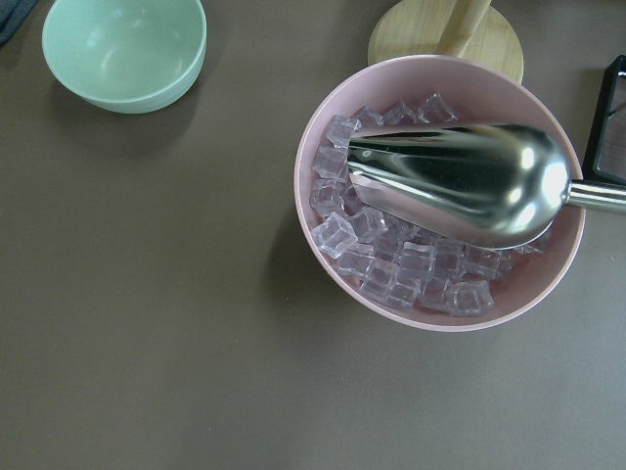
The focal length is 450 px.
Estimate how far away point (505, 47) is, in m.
0.43
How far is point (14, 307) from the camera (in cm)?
36.9
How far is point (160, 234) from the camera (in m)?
0.39
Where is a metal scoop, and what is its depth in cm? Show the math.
Position in the image: (487, 186)
Endpoints: (487, 125), (487, 247)
Span in pixels = 247 - 125 = 122 px
Actual span ≈ 8.1 cm
Depth = focal length × actual span / span in pixels = 450 × 8.1 / 122 = 29.9 cm
